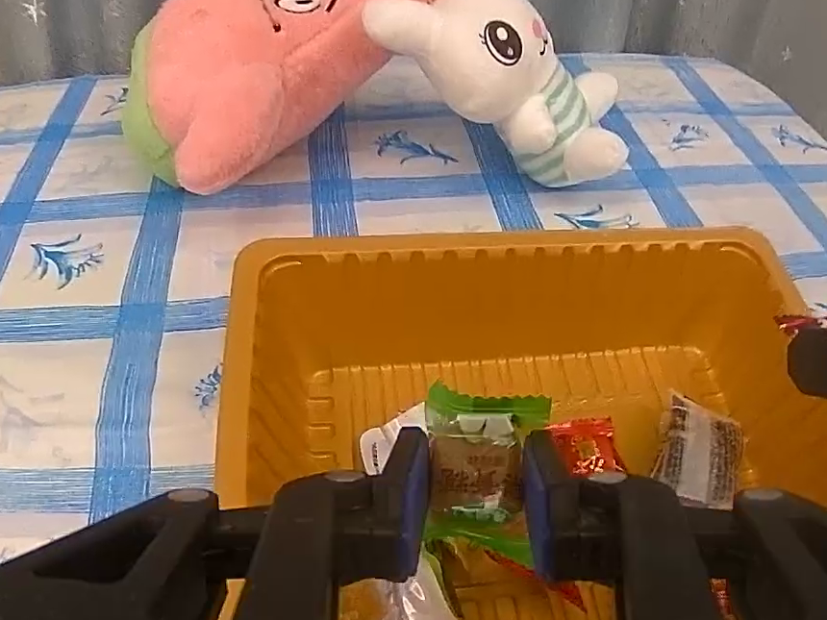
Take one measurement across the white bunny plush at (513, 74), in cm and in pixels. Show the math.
True size ~ 16.1 cm
Endpoints: (431, 2), (620, 168)
Apparent size = sqrt((620 - 431)**2 + (168 - 2)**2) = 252 px
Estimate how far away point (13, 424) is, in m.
0.304
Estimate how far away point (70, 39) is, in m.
0.593
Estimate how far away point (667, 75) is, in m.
0.675
